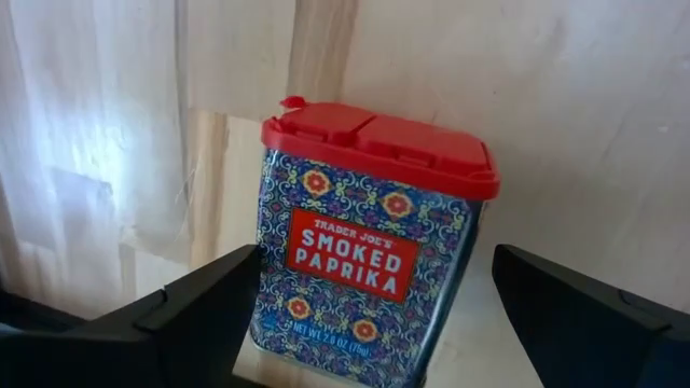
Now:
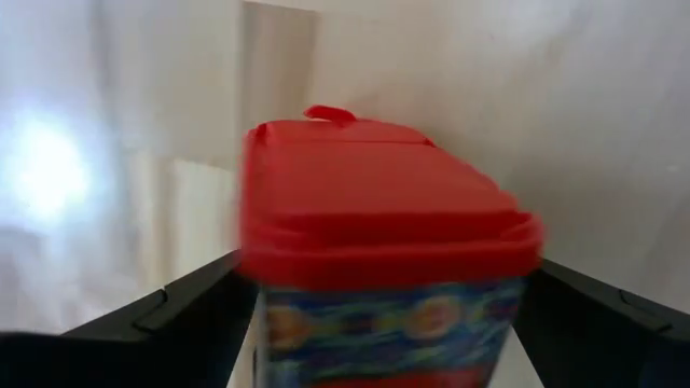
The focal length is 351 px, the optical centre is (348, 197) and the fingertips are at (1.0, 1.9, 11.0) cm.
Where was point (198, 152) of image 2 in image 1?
[249, 108]
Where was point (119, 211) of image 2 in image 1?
[178, 163]
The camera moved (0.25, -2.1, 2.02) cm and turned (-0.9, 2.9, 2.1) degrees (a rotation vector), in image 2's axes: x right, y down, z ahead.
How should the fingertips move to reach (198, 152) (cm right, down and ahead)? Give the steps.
Same point in image 1: (249, 108)
Lens distortion: small
Corrected for the turn = (249, 108) rotated by (0.9, -2.9, -2.1) degrees = (226, 105)
Parallax in y = 105 - 152 = -47 px
Pixels from centre = 105 - 197 = -92 px
Depth = (focal length × move down - pixels from centre × move ahead) / parallax = (351 × (-2.1) - (-92) × 2.02) / (-47) = (-737.1 - (-185.84)) / (-47) = -551.26 / (-47) = 11.7 cm
Right of the camera = (x - centre x) × depth / focal length = (198 - 348) × 11.7 / 351 = -5.0 cm
Down from the camera = (y - centre y) × depth / focal length = (152 - 197) × 11.7 / 351 = -1.5 cm
Offset = (right, down, depth) - fingertips = (-5.0, -1.5, 11.7) - (1.0, 1.9, 11.0) = (-6.0, -3.4, 0.7) cm
Between the fingers? no
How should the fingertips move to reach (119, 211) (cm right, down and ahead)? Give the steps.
Same point in image 1: (178, 163)
Lens distortion: small
Corrected for the turn = (178, 163) rotated by (0.9, -2.9, -2.1) degrees = (154, 163)
Parallax in y = 163 - 211 = -48 px
Pixels from centre = 163 - 197 = -34 px
Depth = (focal length × move down - pixels from centre × move ahead) / parallax = (351 × (-2.1) - (-34) × 2.02) / (-48) = (-737.1 - (-68.68)) / (-48) = -668.42 / (-48) = 13.9 cm
Right of the camera = (x - centre x) × depth / focal length = (119 - 348) × 13.9 / 351 = -9.1 cm
Down from the camera = (y - centre y) × depth / focal length = (211 - 197) × 13.9 / 351 = 0.6 cm
Offset = (right, down, depth) - fingertips = (-9.1, 0.6, 13.9) - (1.0, 1.9, 11.0) = (-10.1, -1.3, 2.9) cm
Between the fingers? no
